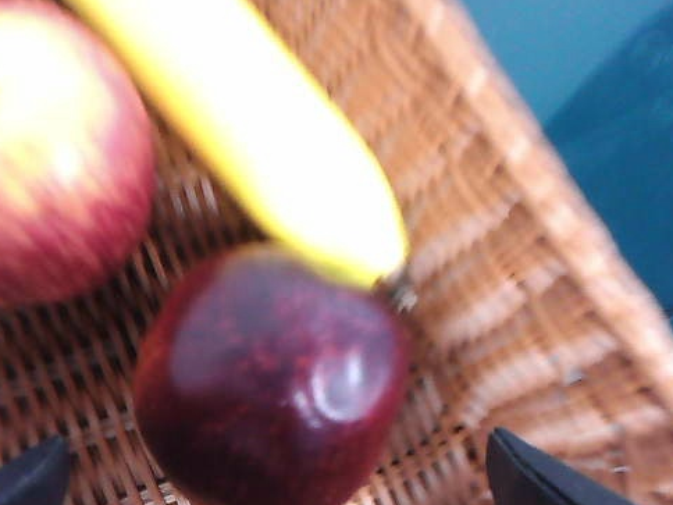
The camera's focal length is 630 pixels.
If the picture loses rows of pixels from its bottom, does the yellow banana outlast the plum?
yes

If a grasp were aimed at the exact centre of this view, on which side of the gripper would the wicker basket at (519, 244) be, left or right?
right

